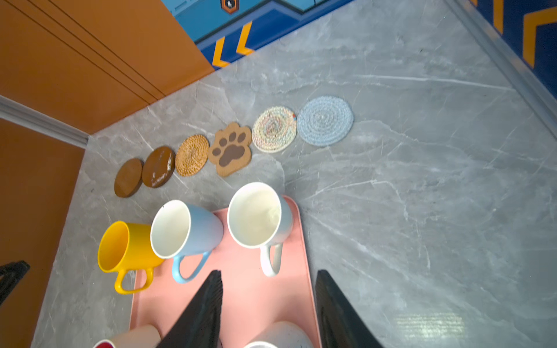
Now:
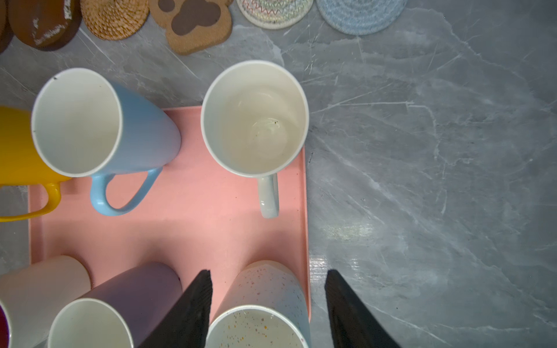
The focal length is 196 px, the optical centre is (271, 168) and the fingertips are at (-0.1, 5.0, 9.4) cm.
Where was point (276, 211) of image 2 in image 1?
[273, 269]
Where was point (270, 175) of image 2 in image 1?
[268, 245]
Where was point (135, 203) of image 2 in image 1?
[195, 274]
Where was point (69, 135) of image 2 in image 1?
[165, 235]
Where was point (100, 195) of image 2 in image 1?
[177, 269]
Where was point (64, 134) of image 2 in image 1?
[163, 235]
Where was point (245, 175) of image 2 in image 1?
[252, 247]
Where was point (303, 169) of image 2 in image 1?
[303, 241]
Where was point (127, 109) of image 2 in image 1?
[193, 216]
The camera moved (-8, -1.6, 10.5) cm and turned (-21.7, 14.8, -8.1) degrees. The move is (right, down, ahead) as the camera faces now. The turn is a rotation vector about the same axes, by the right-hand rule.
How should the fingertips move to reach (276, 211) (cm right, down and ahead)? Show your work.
In image 1: (273, 269)
Lens distortion: small
Without the rotation = (273, 269) rotated by (21.7, -14.8, 8.1) degrees = (215, 185)
Shift in x = 215 - 276 = -61 px
Pixels from centre = 215 - 271 = -56 px
Depth = (focal length * move right - pixels from centre * move ahead) / shift = (196 * (-8) - (-56) * 10.5) / (-61) = (-1568 - (-588)) / (-61) = -980 / (-61) = 16.1 cm
Right of the camera ≈ 0.4 cm
Down from the camera ≈ 3.3 cm
From the fingertips = (right, down, depth) - fingertips = (0.4, 3.3, 16.1) - (-0.1, 5.0, 9.4) = (0.5, -1.7, 6.7) cm
Would closing now pinch that exact spot? no
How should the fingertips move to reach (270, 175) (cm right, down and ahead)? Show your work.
In image 1: (268, 245)
Lens distortion: small
Without the rotation = (268, 245) rotated by (21.7, -14.8, 8.1) degrees = (212, 164)
Shift in x = 212 - 270 = -58 px
Pixels from centre = 212 - 271 = -59 px
Depth = (focal length * move right - pixels from centre * move ahead) / shift = (196 * (-8) - (-59) * 10.5) / (-58) = (-1568 - (-619.5)) / (-58) = -948.5 / (-58) = 16.4 cm
Right of the camera = (x - centre x) * depth / focal length = (270 - 271) * 16.4 / 196 = -0.1 cm
Down from the camera = (y - centre y) * depth / focal length = (175 - 168) * 16.4 / 196 = 0.6 cm
From the fingertips = (right, down, depth) - fingertips = (-0.1, 0.6, 16.4) - (-0.1, 5.0, 9.4) = (0.0, -4.4, 7.0) cm
Would closing now pinch that exact spot? no
